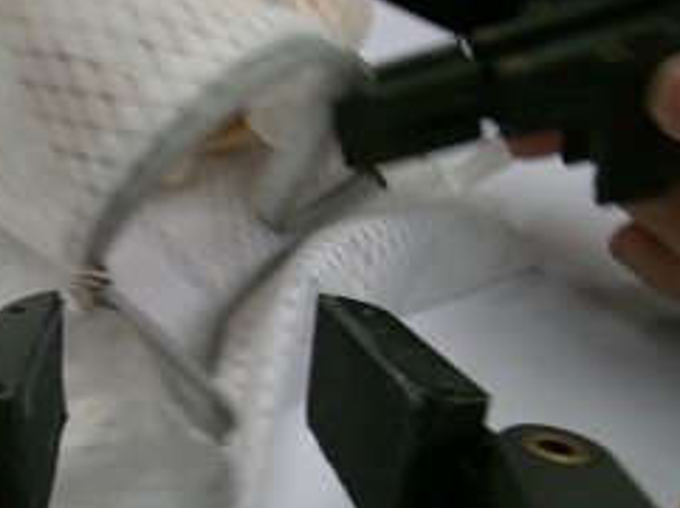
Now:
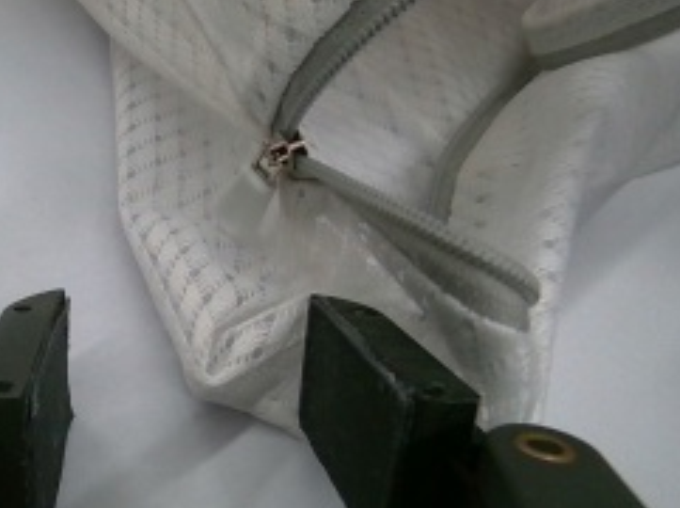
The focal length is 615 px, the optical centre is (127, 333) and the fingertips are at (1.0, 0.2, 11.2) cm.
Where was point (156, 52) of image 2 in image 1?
out of view
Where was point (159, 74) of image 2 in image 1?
out of view
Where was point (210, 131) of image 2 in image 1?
[29, 274]
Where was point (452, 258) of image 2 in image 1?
[193, 387]
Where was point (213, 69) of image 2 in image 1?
[38, 220]
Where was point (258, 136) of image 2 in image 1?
[74, 270]
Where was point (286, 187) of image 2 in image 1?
[95, 311]
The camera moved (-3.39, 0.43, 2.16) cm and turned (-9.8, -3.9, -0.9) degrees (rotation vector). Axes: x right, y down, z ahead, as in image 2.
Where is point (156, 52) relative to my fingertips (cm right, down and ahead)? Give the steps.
In image 1: out of view, so can't triangulate
Estimated depth: about 13.8 cm
Right of the camera = (x - centre x) * depth / focal length = (156 - 127) * 13.8 / 615 = 0.7 cm
Down from the camera = (y - centre y) * depth / focal length = (52 - 333) * 13.8 / 615 = -6.3 cm
Offset = (right, down, depth) - fingertips = (0.7, -6.3, 13.8) - (1.0, 0.2, 11.2) = (-0.3, -6.5, 2.6) cm
Between the fingers? no
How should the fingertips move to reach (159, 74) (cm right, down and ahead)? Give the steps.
In image 1: out of view, so can't triangulate
Estimated depth: about 14.4 cm
Right of the camera = (x - centre x) * depth / focal length = (159 - 127) * 14.4 / 615 = 0.7 cm
Down from the camera = (y - centre y) * depth / focal length = (74 - 333) * 14.4 / 615 = -6.1 cm
Offset = (right, down, depth) - fingertips = (0.7, -6.1, 14.4) - (1.0, 0.2, 11.2) = (-0.3, -6.3, 3.2) cm
Between the fingers? no
